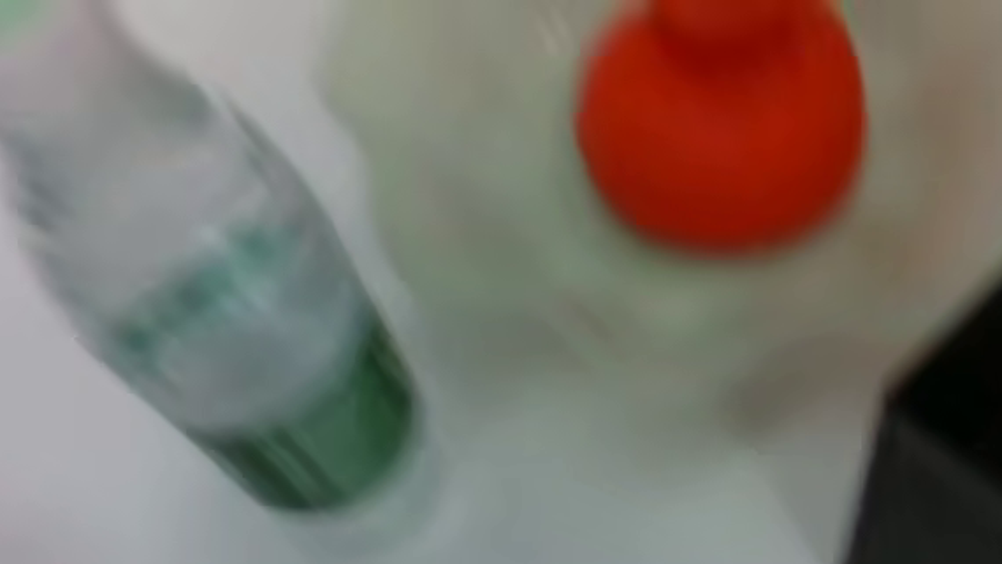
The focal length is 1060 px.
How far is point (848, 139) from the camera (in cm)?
31.5
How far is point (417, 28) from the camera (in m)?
0.341
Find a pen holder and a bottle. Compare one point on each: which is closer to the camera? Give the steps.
Pen holder: at (999, 510), depth ~ 19.0 cm
Bottle: at (225, 336), depth ~ 22.1 cm
Depths: 19.0 < 22.1
Closer: pen holder
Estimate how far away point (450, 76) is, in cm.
35.0
